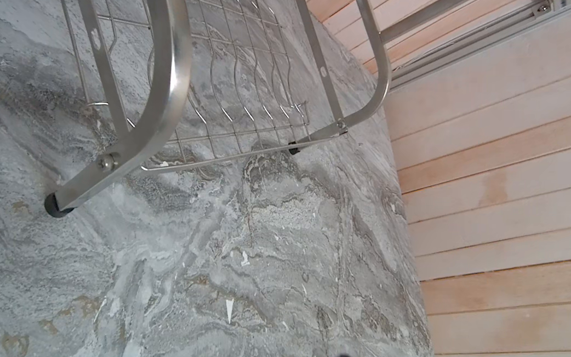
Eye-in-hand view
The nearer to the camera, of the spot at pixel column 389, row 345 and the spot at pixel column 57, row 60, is the spot at pixel column 57, row 60.
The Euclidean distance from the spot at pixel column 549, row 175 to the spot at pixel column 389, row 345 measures 17.1 in.
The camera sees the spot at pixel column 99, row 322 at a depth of 9.3 in.
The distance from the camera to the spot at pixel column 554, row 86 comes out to 28.5 in.
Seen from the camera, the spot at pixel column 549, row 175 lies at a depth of 27.9 in.
